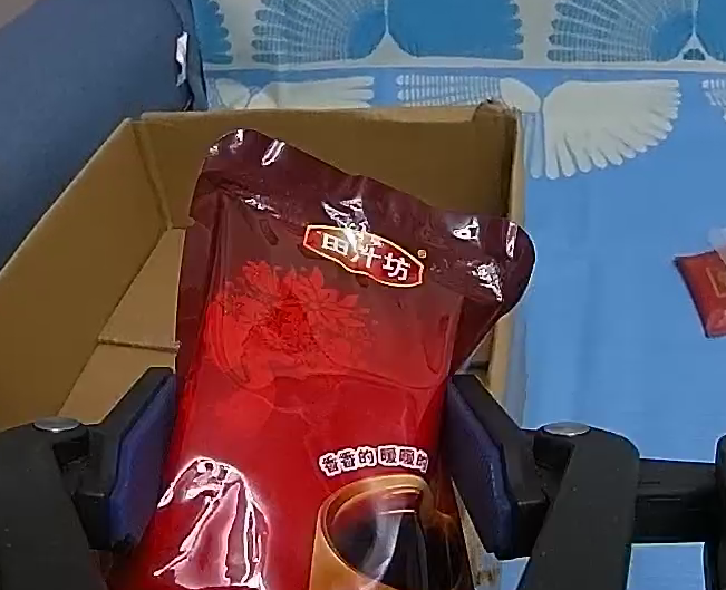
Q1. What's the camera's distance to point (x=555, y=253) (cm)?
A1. 60.2cm

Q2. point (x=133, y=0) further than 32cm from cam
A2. yep

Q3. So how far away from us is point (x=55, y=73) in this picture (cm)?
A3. 65.3cm

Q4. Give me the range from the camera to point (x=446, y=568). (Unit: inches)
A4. 4.9in

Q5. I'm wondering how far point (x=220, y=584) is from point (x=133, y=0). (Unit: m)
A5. 0.763m

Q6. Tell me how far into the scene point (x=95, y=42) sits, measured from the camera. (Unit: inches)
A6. 27.7in

